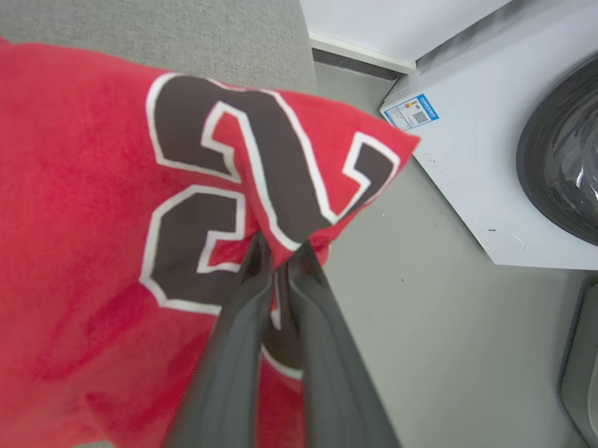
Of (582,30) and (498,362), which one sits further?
(498,362)

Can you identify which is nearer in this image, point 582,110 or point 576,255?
point 582,110

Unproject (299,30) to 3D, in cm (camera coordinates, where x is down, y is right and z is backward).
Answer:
(-15.7, 0.1, -24.2)

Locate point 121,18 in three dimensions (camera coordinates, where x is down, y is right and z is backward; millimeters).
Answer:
(-120, -103, -164)

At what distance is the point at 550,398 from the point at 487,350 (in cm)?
23.7

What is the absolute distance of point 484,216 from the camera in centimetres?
66.7

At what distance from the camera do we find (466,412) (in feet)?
2.025

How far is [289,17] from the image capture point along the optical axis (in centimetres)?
23.7

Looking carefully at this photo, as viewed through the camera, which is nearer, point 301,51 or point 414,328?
point 301,51

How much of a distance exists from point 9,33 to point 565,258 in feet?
2.727

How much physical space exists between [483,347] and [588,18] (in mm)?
588

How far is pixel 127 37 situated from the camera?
0.165m

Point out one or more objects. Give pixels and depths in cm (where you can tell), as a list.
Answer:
- white washing machine (472, 162): 60.6 cm
- garment (36, 217)

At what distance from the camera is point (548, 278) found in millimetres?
767

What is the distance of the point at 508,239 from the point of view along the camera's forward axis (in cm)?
66.3

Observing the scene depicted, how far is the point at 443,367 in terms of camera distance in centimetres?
61.0

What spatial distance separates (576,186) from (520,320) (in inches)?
13.50

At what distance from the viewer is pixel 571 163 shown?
1.579ft
